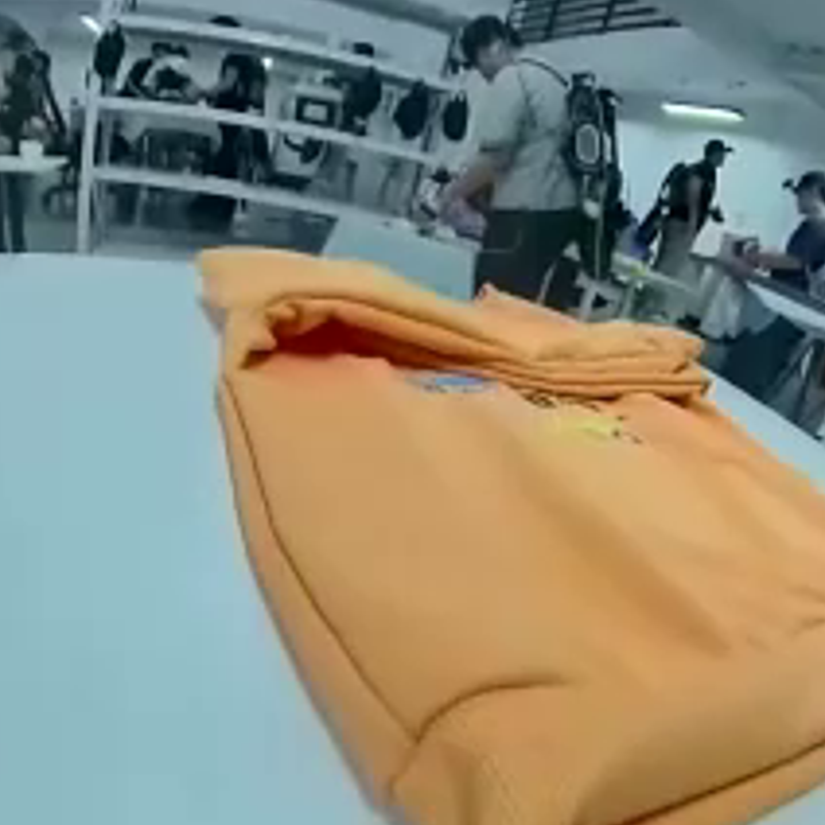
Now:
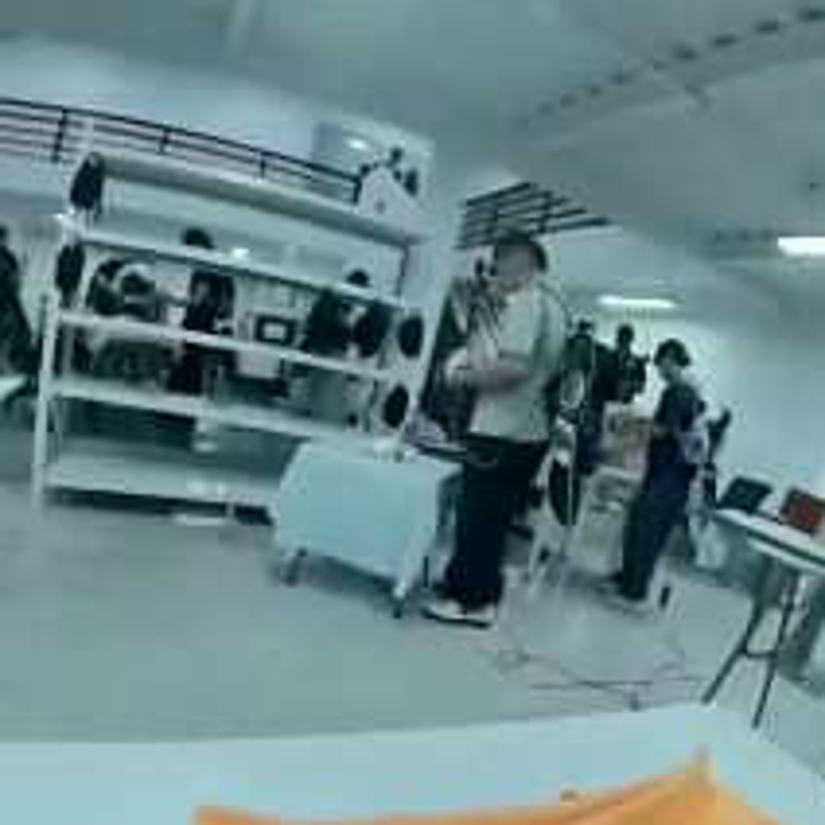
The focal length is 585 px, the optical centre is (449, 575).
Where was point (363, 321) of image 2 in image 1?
[406, 103]
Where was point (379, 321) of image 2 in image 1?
[422, 103]
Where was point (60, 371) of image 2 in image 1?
[100, 160]
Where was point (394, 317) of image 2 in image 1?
[439, 99]
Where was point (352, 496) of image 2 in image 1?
[390, 272]
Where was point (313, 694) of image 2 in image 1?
hidden
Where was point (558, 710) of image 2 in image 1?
hidden
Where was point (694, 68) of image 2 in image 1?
out of view
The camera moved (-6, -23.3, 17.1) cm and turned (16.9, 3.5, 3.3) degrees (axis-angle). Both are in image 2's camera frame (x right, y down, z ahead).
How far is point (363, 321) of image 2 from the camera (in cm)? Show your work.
Match in image 1: (406, 103)
Lens distortion: too large to triangulate
Estimated depth ~ 306.1 cm
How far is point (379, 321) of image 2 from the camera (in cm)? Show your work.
Match in image 1: (422, 103)
Lens distortion: too large to triangulate
Estimated depth ~ 308.1 cm
